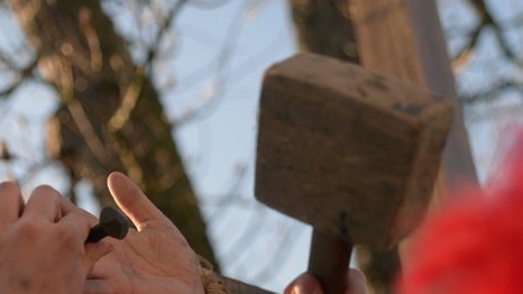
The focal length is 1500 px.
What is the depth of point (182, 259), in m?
1.653
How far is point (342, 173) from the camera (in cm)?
116.4
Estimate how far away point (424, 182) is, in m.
1.151
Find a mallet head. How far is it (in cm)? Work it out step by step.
Pixel: (347, 148)
Edges: (262, 90), (428, 202)
Size in the image = √((428 − 262)² + (202 − 90)²) = 200 px
Actual size ≈ 15.5 cm
Distance from the camera = focal length × actual size ÷ size in the image = 1500 × 15.5 ÷ 200 = 116.2 cm
